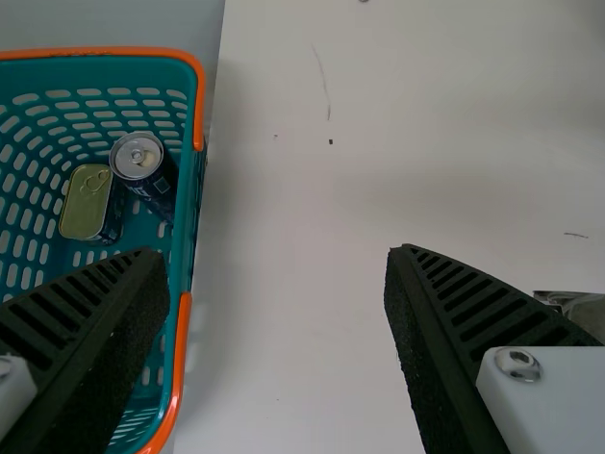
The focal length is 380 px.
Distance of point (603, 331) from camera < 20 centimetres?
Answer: no
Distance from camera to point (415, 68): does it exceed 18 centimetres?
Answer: yes
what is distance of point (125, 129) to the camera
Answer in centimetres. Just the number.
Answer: 47.1
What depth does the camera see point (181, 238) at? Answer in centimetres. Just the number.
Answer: 29.2
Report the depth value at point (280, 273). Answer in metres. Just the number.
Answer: 0.347
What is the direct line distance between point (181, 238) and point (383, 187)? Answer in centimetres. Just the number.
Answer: 20.0
